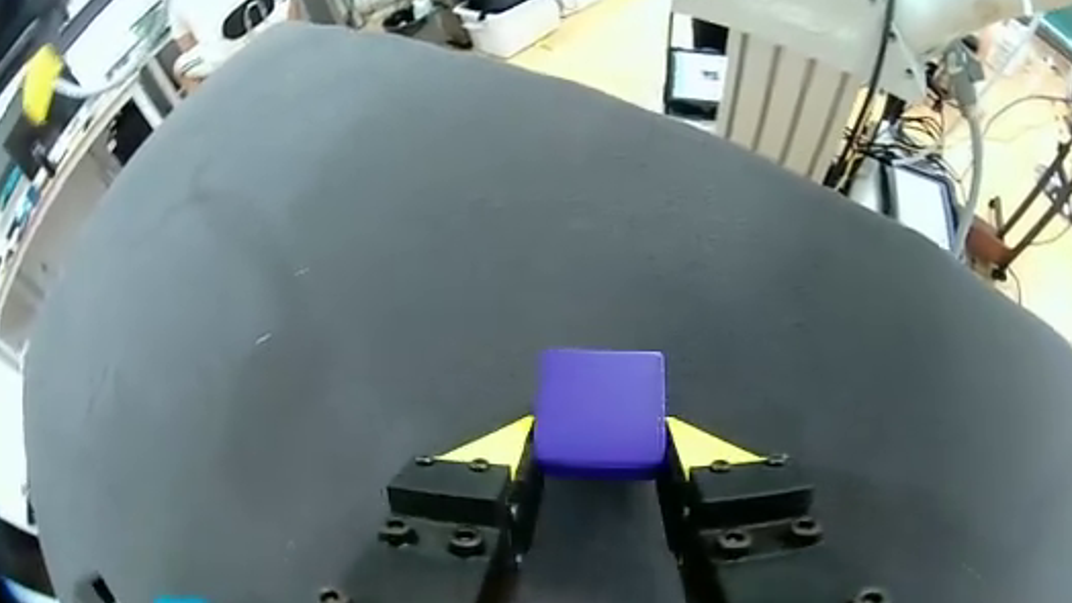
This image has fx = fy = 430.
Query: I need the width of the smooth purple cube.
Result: The smooth purple cube is roughly 3.0 centimetres across.
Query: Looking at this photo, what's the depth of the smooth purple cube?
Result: The smooth purple cube is at a depth of 9.4 centimetres.
